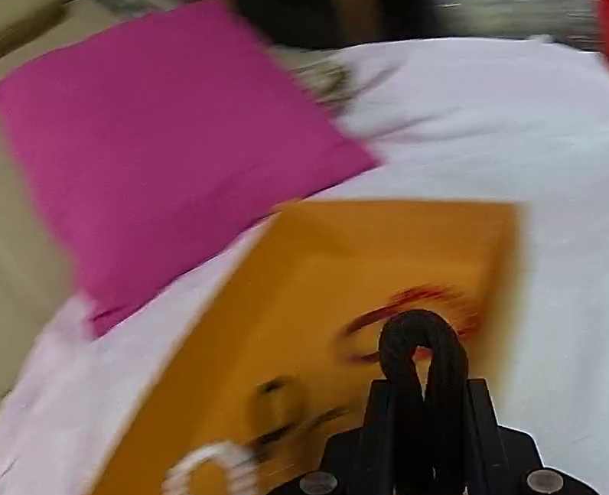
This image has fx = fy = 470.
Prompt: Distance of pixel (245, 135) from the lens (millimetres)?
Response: 521 mm

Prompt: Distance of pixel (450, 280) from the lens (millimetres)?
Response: 338 mm

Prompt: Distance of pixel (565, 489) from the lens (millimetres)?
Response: 63 mm

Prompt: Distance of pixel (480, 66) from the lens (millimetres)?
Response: 623 mm

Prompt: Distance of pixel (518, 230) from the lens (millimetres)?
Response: 282 mm

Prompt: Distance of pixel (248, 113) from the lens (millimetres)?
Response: 534 mm

